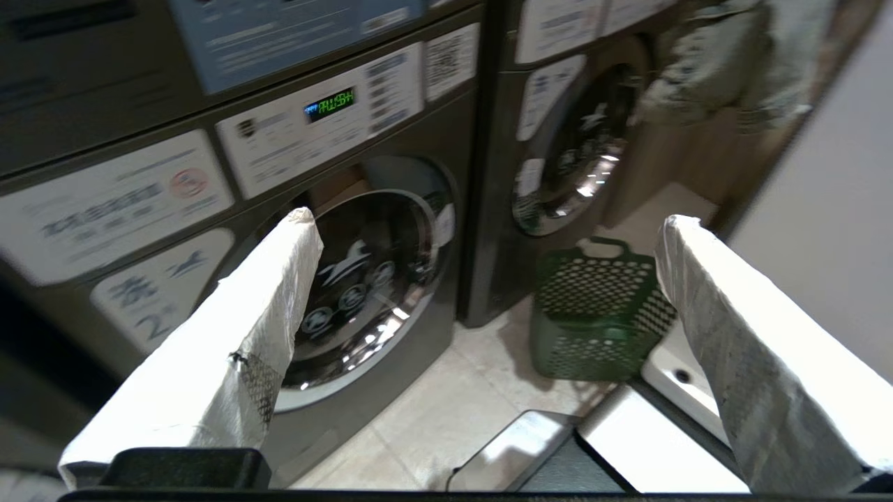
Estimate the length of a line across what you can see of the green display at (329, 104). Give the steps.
Real size ≈ 6.5 cm
Edges: (306, 115), (353, 95)
Size in pixels = √((353 − 306)² + (115 − 95)²) = 51 px
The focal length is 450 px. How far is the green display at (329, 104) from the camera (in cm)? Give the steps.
Depth = focal length × real size / size in pixels = 450 × 6.5 / 51 = 57.4 cm
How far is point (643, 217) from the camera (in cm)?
181.1
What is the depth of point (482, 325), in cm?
148.0
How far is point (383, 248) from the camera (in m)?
0.825
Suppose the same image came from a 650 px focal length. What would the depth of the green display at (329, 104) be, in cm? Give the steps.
Depth = focal length × real size / size in pixels = 650 × 6.5 / 51 = 82.8 cm
